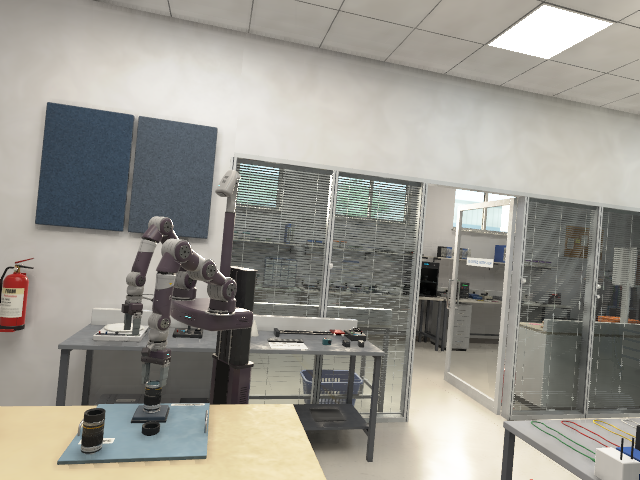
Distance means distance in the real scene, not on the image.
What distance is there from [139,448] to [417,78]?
3.539 m

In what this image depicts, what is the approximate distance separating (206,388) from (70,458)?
215.3 cm

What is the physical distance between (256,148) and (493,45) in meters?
2.041

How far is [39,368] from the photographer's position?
298.6 centimetres

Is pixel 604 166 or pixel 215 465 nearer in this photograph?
pixel 215 465

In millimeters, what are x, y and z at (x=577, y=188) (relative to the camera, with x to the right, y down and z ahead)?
(2621, -524, 4141)

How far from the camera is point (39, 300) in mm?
2984

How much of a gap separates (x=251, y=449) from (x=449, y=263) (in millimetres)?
6523

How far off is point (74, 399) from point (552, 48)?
4.519 m

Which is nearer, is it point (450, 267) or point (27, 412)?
point (27, 412)

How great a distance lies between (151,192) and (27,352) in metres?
1.461

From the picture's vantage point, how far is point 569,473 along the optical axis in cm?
302.5

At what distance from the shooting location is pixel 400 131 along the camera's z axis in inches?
144.42

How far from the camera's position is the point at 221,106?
129.51 inches

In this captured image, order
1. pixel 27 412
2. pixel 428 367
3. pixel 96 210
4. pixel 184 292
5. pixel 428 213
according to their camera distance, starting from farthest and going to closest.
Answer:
pixel 428 213 > pixel 428 367 > pixel 96 210 > pixel 184 292 > pixel 27 412

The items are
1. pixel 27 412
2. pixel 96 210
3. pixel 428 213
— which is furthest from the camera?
pixel 428 213

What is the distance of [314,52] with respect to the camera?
3473mm

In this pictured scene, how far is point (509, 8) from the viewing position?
8.921ft

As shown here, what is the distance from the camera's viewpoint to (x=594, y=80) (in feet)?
11.945

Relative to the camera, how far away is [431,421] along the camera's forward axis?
147.94 inches

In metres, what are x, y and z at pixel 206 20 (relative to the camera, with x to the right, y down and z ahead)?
(-0.894, -1.728, 3.203)

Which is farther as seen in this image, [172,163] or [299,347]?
[172,163]

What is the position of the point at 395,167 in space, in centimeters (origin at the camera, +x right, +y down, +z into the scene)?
(67.9, -65.2, 365.8)
